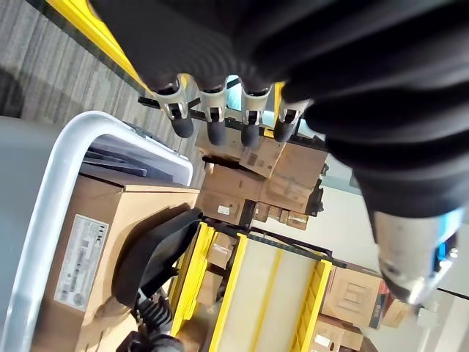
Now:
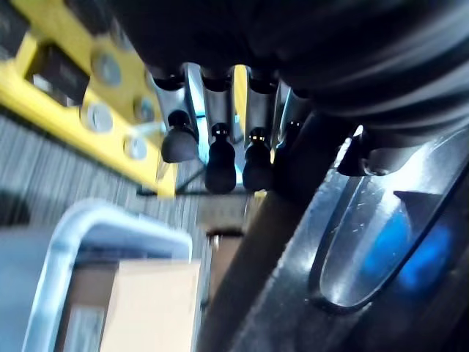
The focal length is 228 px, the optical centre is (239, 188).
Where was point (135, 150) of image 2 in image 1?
hidden
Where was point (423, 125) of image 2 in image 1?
on the gripper
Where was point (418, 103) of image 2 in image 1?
on the gripper
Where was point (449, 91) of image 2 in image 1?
moved
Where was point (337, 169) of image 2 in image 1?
moved
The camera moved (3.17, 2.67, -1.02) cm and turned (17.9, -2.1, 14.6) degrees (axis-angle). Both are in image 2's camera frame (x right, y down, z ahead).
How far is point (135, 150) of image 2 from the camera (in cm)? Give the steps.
Same point in image 1: hidden, so can't triangulate
Depth ~ 70.6 cm
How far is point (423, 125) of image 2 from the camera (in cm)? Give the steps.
Same point in image 1: it moves with the camera, so can't triangulate
Depth ~ 6.3 cm
